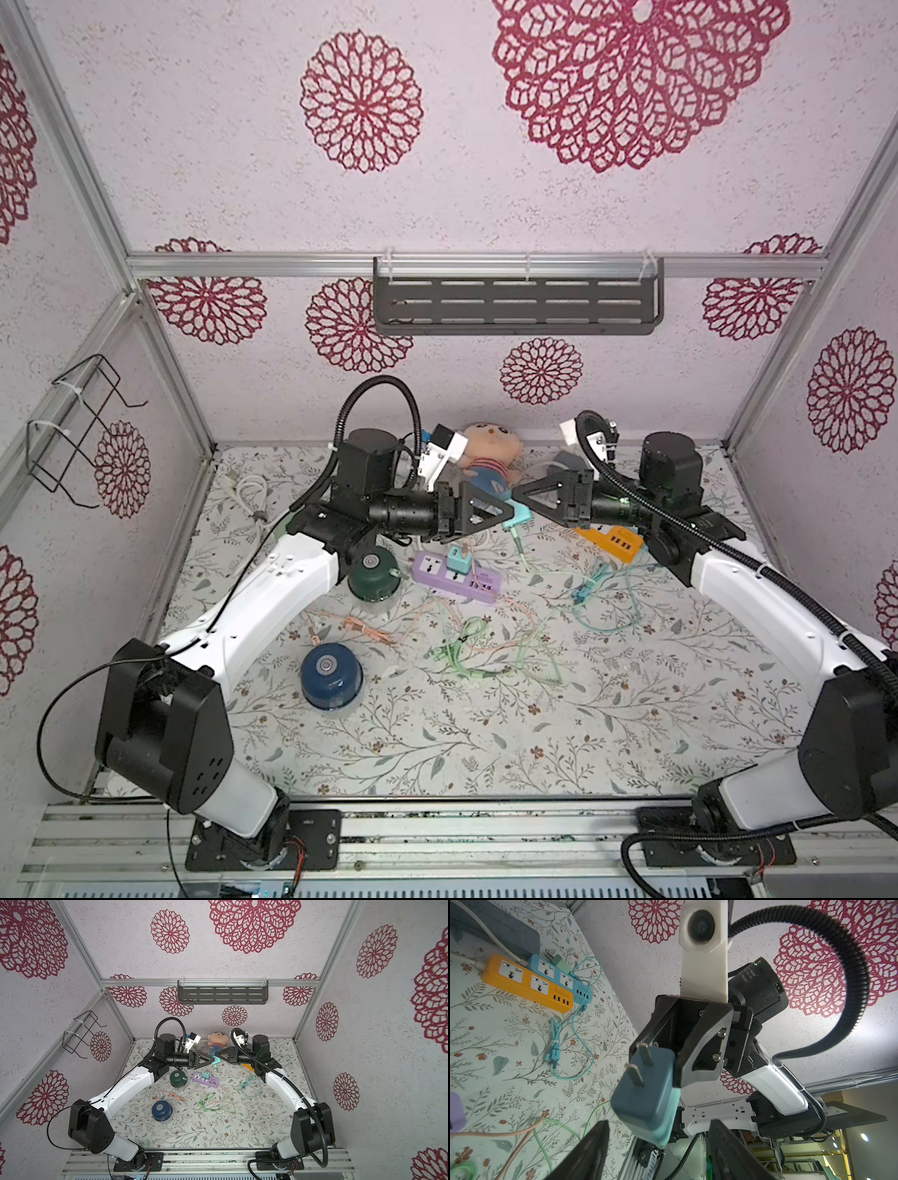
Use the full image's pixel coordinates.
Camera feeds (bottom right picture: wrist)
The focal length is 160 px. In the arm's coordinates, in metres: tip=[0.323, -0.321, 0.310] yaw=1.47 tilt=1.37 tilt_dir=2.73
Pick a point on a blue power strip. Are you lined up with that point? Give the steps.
Blue power strip: pixel (564, 977)
Going straight down, the gripper lands at: (482, 1162)
Error right in the picture ≈ -0.057 m, ignoring height (the point only appears right of the landing spot because of the viewpoint)
Error up in the picture ≈ 0.357 m
Picture right, in the arm's axes = (cos(yaw), sin(yaw)) = (cos(1.47), sin(1.47)) = (0.101, 0.995)
Picture up, in the arm's axes = (-sin(yaw), cos(yaw)) = (-0.995, 0.101)
Move = error right * picture right + error up * picture up = -0.057 * (0.101, 0.995) + 0.357 * (-0.995, 0.101) = (-0.361, -0.021) m
Target = tip + move = (0.323, -0.321) + (-0.361, -0.021) = (-0.038, -0.342) m
Distance to move = sqrt((-0.361)^2 + (-0.021)^2) = 0.362 m
Lined up (within 0.02 m)? 0.362 >= 0.02, so no
